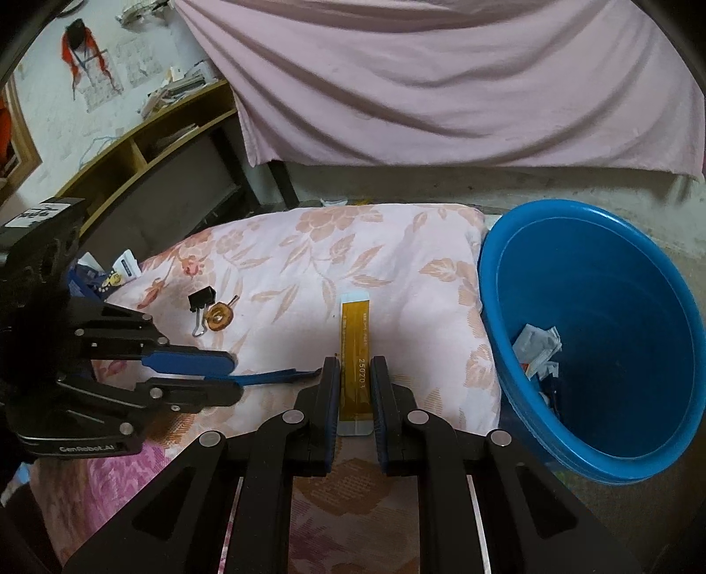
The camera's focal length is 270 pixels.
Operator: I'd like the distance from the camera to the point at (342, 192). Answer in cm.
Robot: 115.0 cm
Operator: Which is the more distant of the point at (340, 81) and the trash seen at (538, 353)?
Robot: the point at (340, 81)
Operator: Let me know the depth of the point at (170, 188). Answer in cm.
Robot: 96.2 cm
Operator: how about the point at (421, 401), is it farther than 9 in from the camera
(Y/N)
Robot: N
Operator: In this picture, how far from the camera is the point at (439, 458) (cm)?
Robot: 6.0 cm
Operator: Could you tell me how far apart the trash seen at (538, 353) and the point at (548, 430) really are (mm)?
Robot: 281 mm
